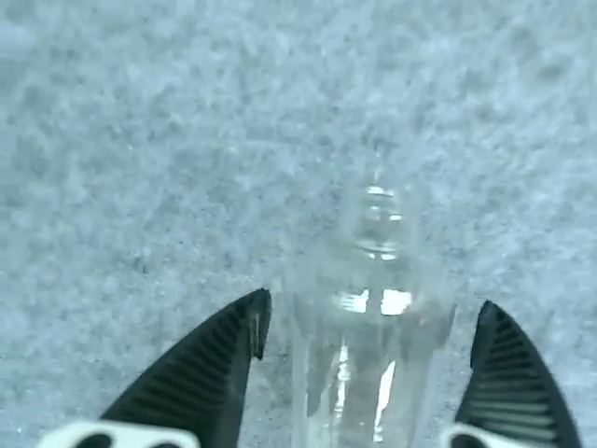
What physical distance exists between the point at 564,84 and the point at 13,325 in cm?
18.9

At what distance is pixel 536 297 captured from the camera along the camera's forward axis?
12.9 centimetres

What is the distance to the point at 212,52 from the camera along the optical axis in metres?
0.103

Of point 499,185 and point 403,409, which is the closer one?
point 499,185

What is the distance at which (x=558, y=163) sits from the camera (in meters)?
0.109

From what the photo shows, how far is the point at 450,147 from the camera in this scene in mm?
109

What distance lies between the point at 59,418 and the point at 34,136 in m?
0.125

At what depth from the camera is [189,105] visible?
10.9 cm

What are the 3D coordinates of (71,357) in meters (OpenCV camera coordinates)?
(-0.089, 0.050, 0.158)

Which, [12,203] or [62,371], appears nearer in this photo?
[12,203]

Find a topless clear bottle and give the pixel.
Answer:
(373, 309)

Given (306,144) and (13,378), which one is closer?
(306,144)

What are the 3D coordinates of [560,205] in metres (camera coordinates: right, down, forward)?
(0.068, -0.005, 0.115)

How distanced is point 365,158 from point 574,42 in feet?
0.177

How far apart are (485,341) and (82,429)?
8.5cm

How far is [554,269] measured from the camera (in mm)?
124

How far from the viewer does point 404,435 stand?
0.156m

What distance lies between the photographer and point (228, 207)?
122 mm
